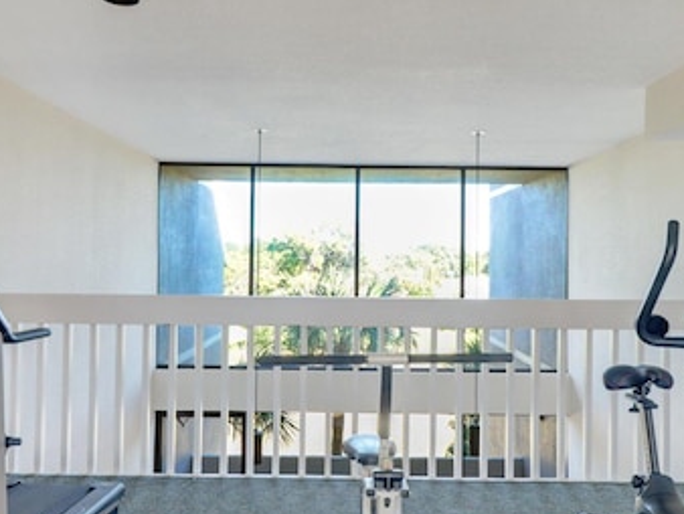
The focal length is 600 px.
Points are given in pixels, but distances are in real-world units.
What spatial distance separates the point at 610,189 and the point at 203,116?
12.9ft

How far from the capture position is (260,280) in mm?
7202

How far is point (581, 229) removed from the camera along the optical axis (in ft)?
21.8

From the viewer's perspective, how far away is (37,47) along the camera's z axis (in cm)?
302

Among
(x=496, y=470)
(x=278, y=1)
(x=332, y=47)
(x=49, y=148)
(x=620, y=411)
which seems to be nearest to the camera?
(x=278, y=1)

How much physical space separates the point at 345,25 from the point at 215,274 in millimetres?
4948

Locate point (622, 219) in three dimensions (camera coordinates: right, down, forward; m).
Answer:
(2.62, -0.36, 5.57)

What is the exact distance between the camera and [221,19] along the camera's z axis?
2644 mm

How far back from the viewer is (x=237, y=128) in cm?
499

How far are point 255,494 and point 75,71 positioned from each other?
2562mm

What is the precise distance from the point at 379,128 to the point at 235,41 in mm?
2150

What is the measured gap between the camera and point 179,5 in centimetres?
250

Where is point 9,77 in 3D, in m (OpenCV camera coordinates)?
(-2.00, -1.08, 3.58)

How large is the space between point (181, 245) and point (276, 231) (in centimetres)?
115

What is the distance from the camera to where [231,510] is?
2.86m

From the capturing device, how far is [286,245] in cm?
722

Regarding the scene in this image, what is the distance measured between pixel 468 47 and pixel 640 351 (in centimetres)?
190

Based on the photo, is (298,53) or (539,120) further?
(539,120)

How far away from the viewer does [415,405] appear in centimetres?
594

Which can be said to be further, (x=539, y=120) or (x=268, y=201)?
(x=268, y=201)

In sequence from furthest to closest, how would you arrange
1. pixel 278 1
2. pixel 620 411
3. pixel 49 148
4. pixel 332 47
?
pixel 620 411 → pixel 49 148 → pixel 332 47 → pixel 278 1

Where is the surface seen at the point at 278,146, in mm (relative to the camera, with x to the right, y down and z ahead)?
(-620, -1077, 5787)

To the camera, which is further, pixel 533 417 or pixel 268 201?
pixel 268 201
